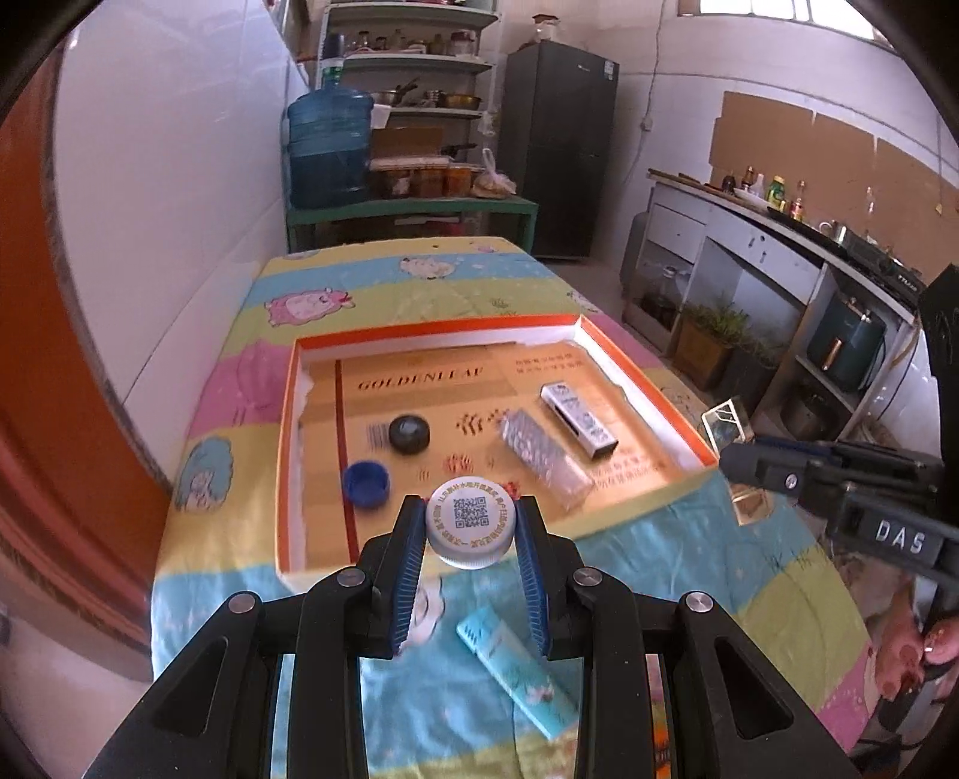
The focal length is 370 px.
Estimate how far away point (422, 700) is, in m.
0.139
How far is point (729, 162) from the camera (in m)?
1.192
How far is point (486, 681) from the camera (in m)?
0.150
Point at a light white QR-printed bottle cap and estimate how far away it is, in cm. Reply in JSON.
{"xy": [471, 515], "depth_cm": 11.4}
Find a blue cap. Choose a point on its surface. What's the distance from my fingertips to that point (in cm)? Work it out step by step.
Where the fingertips would meet: at (472, 507), depth: about 13.1 cm
Blue cap: at (364, 480), depth: about 22.5 cm
Ahead = object depth - fingertip depth = 22.5 - 13.1 = 9.4 cm
Right of the fingertips: about -6.8 cm
Down from the fingertips: about 0.9 cm
Distance = sqrt(ahead^2 + right^2 + down^2) = sqrt(9.4^2 + (-6.8)^2 + 0.9^2) = 11.6 cm
